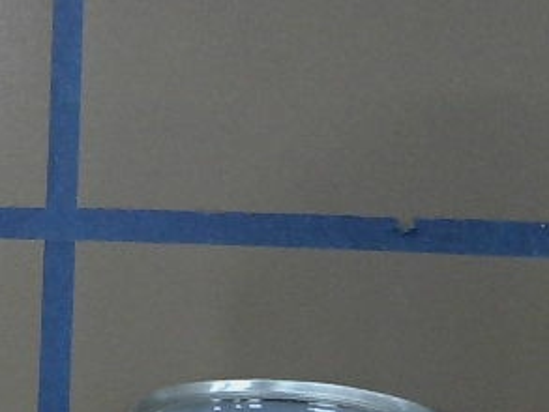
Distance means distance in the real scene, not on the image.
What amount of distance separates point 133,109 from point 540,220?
121 mm

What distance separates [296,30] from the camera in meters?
0.259

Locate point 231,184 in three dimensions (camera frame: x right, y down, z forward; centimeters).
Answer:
(-1.3, -0.6, 25.9)

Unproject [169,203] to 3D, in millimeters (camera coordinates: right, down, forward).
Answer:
(-32, -1, 260)

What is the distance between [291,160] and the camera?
258 mm

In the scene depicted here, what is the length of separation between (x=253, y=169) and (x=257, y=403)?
0.067 m

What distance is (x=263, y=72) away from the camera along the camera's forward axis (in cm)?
26.0

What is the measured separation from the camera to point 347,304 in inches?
10.08

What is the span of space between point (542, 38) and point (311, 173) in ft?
0.244

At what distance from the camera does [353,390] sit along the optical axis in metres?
0.252

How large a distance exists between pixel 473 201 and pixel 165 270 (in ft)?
0.297

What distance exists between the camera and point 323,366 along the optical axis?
0.840 ft

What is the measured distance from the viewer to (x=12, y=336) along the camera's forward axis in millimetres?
263

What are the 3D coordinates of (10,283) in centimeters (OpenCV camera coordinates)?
(-8.2, 2.4, 26.3)

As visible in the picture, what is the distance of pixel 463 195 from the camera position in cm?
25.5

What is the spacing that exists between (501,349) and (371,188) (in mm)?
57

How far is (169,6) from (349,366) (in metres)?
0.119

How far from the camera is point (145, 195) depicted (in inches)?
10.28
